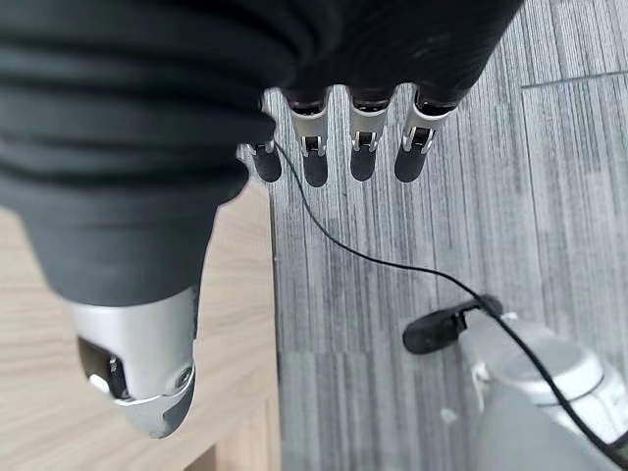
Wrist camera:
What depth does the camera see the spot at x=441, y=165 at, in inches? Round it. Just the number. 23
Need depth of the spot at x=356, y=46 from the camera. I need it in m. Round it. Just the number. 0.07
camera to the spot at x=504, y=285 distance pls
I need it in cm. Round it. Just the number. 55
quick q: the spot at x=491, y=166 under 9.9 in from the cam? no
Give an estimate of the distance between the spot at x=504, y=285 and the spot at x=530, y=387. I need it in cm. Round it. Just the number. 31
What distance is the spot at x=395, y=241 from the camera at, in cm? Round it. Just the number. 61
